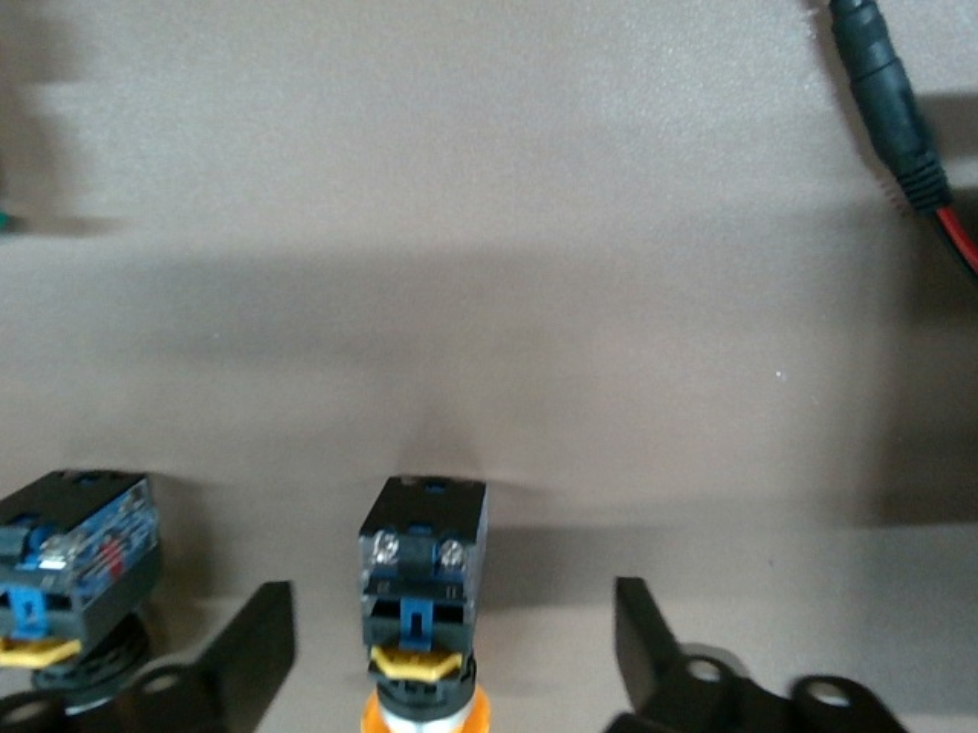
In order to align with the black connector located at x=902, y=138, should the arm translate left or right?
Right
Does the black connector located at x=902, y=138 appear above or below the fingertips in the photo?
Above
